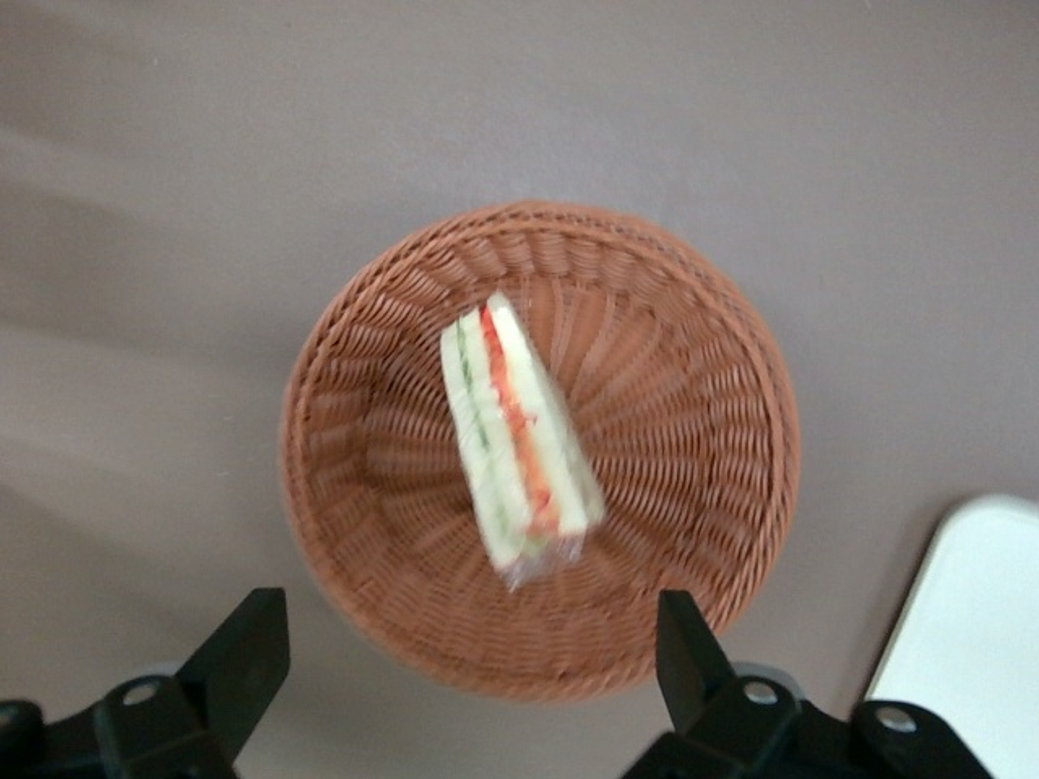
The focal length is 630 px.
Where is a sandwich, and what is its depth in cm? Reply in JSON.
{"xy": [515, 447], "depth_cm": 30.7}
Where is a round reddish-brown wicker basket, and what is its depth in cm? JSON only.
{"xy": [682, 489], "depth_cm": 39.8}
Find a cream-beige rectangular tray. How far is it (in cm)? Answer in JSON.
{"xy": [974, 635], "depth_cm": 42.7}
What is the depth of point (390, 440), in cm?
40.1
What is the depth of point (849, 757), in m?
0.096
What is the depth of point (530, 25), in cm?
36.2
